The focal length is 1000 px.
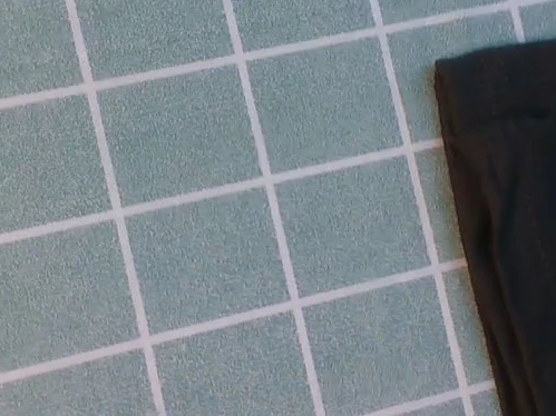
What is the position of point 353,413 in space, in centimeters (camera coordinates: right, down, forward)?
(2.3, 6.3, 31.0)

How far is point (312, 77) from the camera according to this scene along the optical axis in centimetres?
31.2

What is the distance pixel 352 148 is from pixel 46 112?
94 millimetres

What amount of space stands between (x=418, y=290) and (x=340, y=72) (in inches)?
2.87

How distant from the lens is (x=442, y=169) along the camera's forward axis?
320 mm

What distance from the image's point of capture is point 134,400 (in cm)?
29.6

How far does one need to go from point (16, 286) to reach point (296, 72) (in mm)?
106

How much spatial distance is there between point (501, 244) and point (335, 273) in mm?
53

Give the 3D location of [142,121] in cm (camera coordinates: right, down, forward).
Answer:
(-4.1, -2.6, 30.1)

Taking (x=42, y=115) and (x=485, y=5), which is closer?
(x=42, y=115)

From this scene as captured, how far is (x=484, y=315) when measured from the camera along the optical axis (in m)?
0.318

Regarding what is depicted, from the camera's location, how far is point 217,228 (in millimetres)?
304

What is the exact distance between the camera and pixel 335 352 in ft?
1.016

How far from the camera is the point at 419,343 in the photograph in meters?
0.315

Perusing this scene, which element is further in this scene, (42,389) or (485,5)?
(485,5)

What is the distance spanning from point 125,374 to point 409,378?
87mm

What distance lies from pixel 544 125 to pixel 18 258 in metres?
0.167

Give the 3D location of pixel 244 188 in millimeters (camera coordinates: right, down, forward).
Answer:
(-10, -6, 306)

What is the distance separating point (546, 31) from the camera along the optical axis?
12.95 inches

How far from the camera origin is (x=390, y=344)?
12.32 inches
